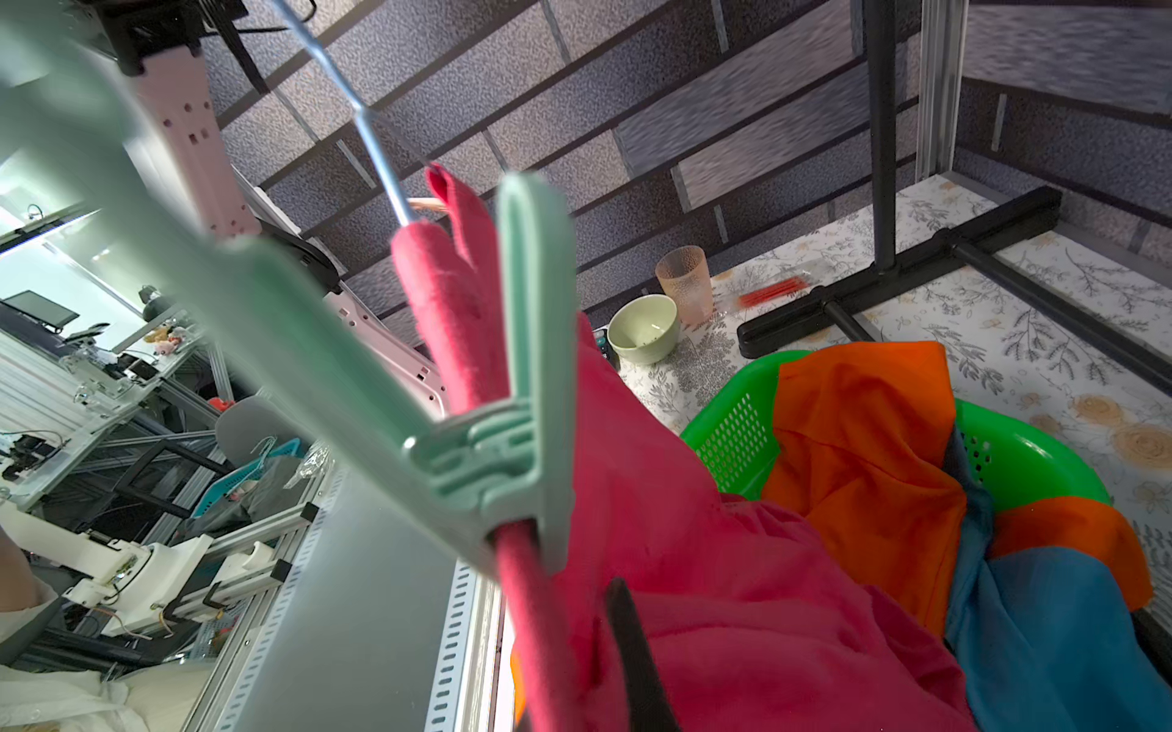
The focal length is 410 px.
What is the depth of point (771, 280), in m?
0.655
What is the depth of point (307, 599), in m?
0.656
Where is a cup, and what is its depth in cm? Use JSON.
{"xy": [681, 270], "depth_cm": 66.1}
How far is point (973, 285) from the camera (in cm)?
49.4
